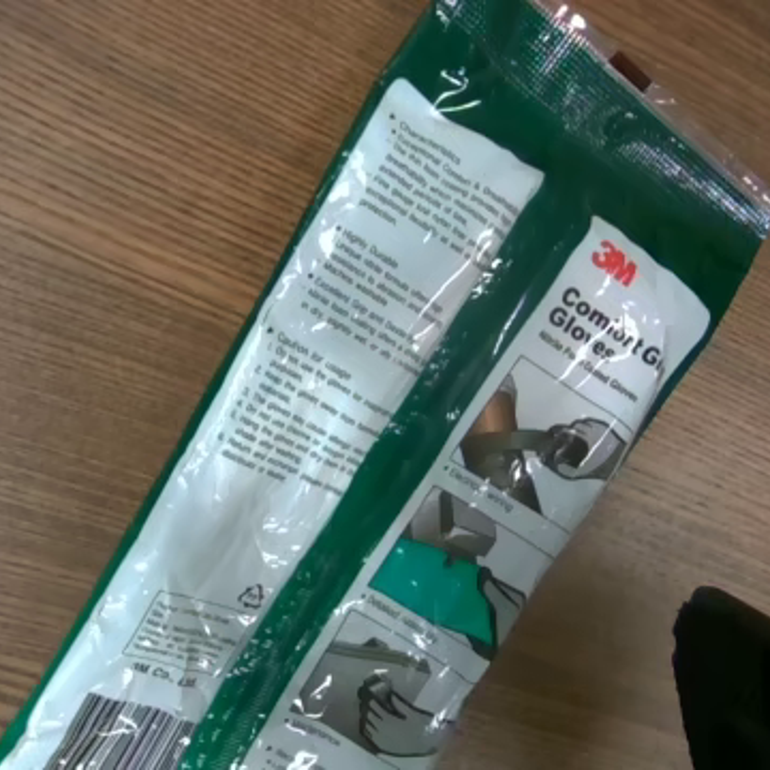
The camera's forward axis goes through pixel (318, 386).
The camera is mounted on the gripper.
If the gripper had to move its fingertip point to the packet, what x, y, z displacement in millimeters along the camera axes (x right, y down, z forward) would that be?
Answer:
[59, -69, 107]
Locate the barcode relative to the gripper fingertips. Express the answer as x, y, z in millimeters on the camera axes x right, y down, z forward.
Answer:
[-55, 71, 111]
